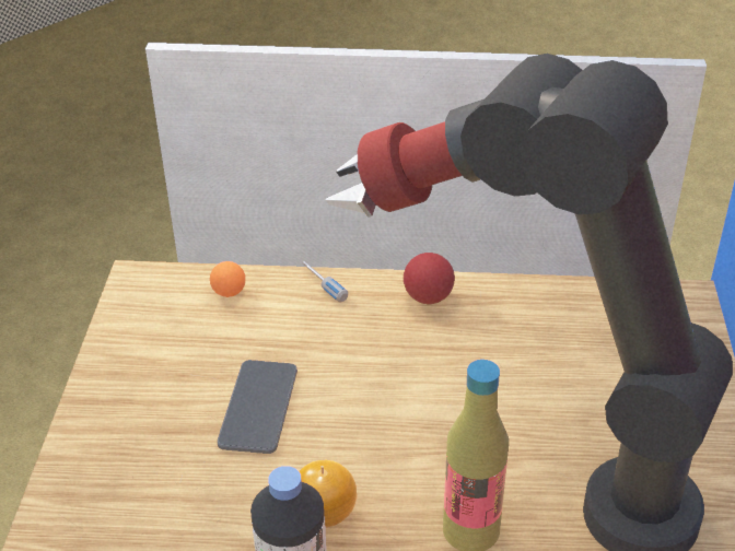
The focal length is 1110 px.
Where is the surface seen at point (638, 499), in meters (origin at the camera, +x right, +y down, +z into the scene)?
(0.270, 0.223, 1.096)

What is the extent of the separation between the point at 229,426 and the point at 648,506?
47.1cm

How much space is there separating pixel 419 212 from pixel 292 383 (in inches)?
23.24

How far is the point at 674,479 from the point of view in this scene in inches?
42.22

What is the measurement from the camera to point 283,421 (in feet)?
4.174

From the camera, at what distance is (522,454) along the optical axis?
1.233 metres

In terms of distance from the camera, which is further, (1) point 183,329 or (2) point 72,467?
(1) point 183,329

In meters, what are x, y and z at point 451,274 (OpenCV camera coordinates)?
(0.106, -0.001, 1.403)

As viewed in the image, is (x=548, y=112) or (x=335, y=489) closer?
(x=548, y=112)

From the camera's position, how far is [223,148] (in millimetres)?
1775

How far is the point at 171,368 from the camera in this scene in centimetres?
134.7

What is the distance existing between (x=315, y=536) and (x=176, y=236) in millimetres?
944

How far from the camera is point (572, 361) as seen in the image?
4.422ft

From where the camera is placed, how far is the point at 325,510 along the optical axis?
1.121 m

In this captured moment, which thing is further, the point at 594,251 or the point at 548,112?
the point at 594,251

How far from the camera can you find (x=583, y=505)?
116.4 centimetres

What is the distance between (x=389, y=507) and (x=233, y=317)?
364 mm
